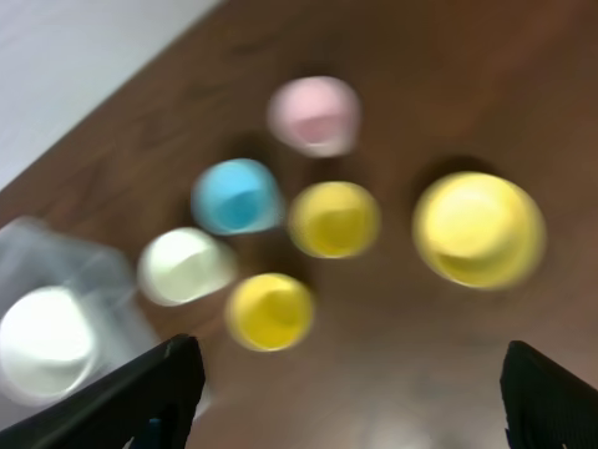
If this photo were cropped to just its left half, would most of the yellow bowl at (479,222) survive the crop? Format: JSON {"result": "no"}
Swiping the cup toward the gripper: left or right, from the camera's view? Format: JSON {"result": "right"}
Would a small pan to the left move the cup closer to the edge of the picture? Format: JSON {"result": "no"}
